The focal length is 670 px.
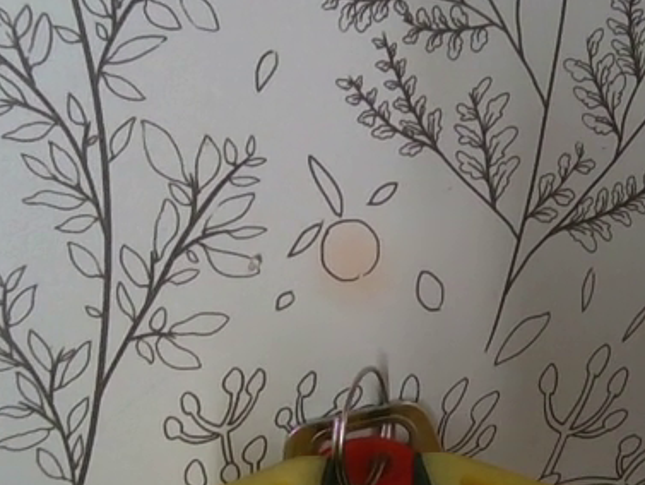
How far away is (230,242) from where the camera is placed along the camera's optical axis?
0.310ft

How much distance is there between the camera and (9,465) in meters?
0.094

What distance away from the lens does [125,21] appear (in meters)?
0.089

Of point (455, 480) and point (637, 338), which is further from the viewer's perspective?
point (637, 338)

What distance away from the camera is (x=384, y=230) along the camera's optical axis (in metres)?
0.098

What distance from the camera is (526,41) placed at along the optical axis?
0.097 metres

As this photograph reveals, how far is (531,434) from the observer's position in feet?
0.347

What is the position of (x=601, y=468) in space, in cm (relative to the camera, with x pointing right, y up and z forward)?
(4.7, -3.8, 10.9)

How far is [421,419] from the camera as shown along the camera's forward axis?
0.101m

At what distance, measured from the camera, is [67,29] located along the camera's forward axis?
0.288ft

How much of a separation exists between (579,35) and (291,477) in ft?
0.247

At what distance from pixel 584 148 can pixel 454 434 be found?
1.92 inches

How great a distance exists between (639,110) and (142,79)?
74 millimetres

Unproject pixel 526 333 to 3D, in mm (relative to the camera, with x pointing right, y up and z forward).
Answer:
(32, -14, 103)

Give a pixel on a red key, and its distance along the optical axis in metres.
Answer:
[360, 472], 0.101 metres
